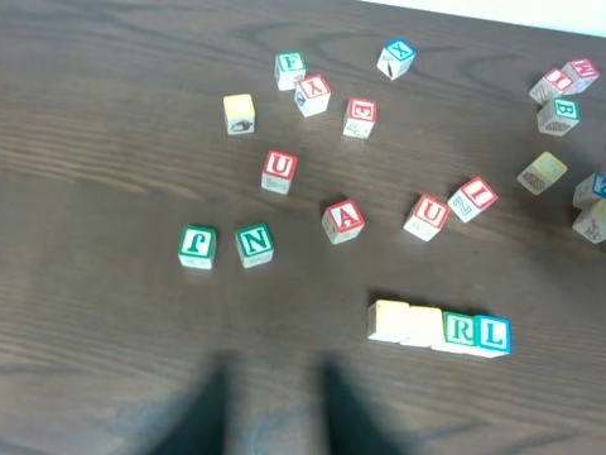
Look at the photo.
Estimate the camera's range to the surface at column 344, row 63.
The surface at column 344, row 63 sits about 52.9 centimetres away.
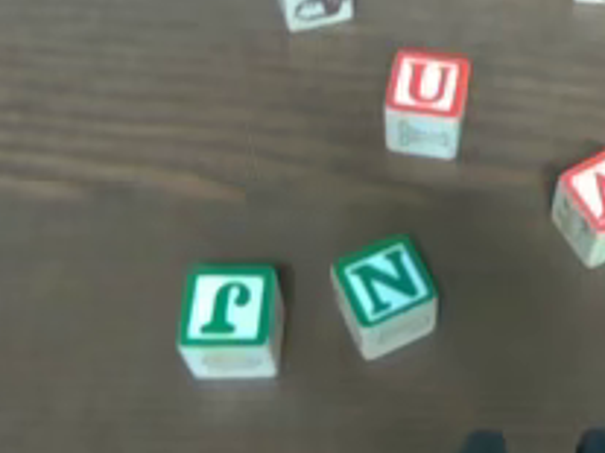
Estimate the camera's range to the surface at column 375, row 320.
The surface at column 375, row 320 sits about 33.2 centimetres away.
